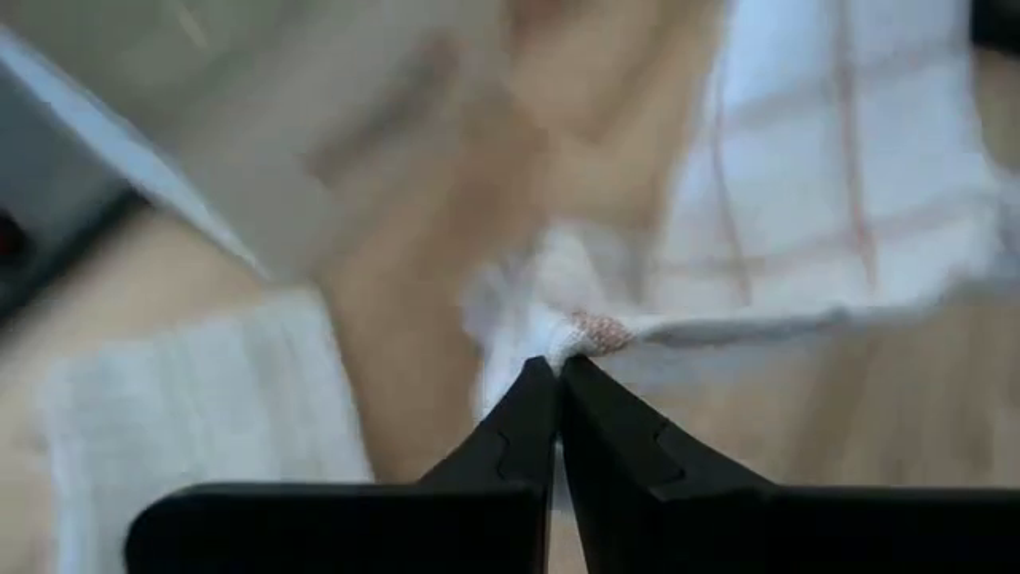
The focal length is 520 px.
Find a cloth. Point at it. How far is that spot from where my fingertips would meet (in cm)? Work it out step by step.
Where the fingertips would meet: at (561, 381), depth ≈ 11.0 cm
Cloth: at (214, 401), depth ≈ 36.6 cm
Forward = object depth − fingertip depth = 36.6 − 11.0 = 25.6 cm
Right of the fingertips ≈ -22.4 cm
Down from the fingertips ≈ 5.9 cm
Distance = √(forward² + right² + down²) = √(25.6² + (-22.4)² + 5.9²) = 34.5 cm
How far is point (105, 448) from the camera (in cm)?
35.1
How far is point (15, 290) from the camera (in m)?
0.385
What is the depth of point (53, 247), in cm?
40.2
